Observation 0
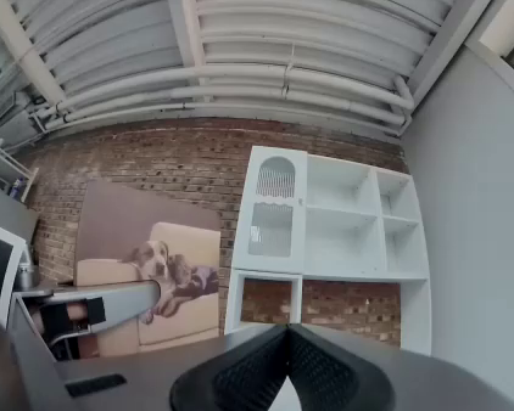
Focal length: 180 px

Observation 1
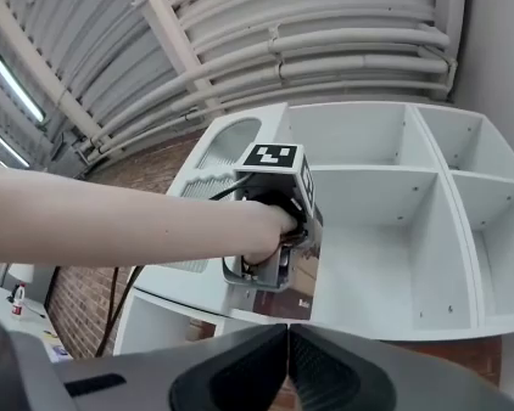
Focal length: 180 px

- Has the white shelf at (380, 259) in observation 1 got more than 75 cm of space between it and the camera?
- no
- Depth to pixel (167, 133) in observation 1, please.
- about 180.0 cm
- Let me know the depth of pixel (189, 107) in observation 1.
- about 148.4 cm
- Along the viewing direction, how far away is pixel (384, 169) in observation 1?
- about 32.9 cm
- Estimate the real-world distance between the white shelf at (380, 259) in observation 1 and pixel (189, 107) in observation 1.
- about 170.3 cm
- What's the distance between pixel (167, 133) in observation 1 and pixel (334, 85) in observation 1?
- about 157.1 cm
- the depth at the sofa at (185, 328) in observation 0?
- about 16.9 cm
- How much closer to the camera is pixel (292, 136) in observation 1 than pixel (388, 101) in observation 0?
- 43.3 cm
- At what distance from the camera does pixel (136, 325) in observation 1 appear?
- about 35.4 cm
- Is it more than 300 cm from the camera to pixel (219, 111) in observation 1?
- no
